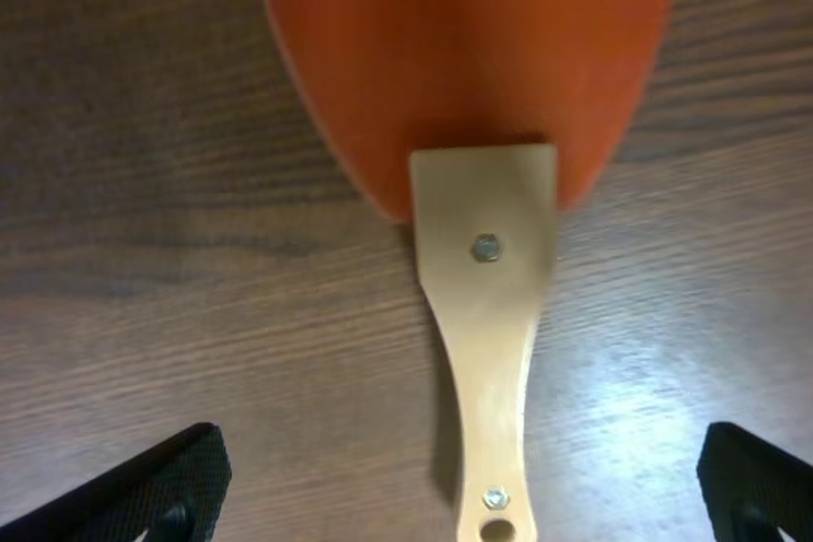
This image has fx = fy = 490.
Which is safer from a crop that removes the top part of the photo, the wooden handle @ (x=485, y=187) or the wooden-handled orange scraper @ (x=471, y=95)?
=> the wooden handle
Taking image rows numbered from the bottom, is the row of the wooden-handled orange scraper @ (x=471, y=95) minus the row of the wooden handle @ (x=485, y=187) negative or positive?
=> positive
